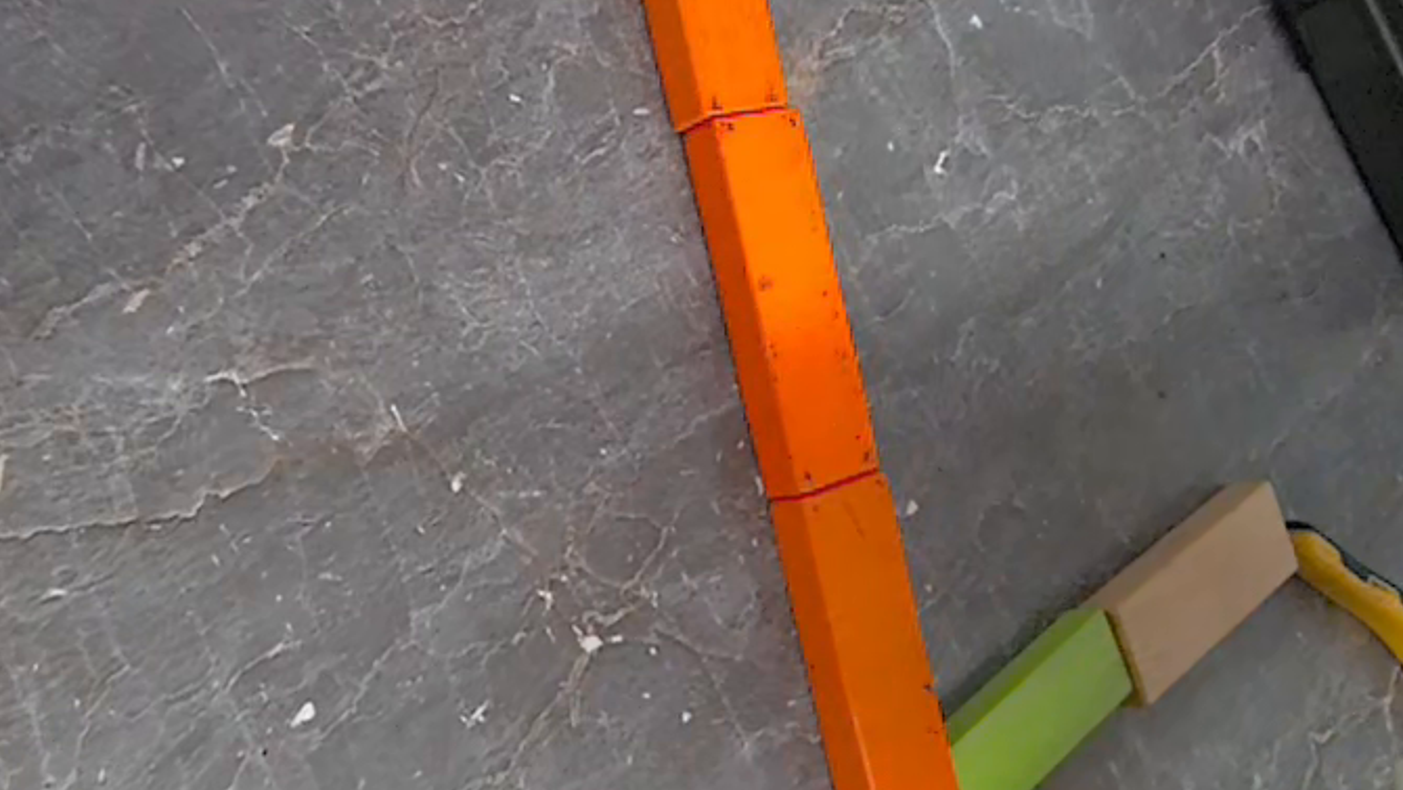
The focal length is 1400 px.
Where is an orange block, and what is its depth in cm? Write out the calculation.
Pixel: (748, 156)
Opposite edges: (741, 117), (825, 486)
Apparent size = √((825 - 741)² + (486 - 117)²) = 378 px
Physical size ≈ 8.8 cm
Distance from the camera = focal length · physical size / apparent size = 1400 · 8.8 / 378 = 32.6 cm
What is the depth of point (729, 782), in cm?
33.7
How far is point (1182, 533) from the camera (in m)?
0.428
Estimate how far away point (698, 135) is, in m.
0.348
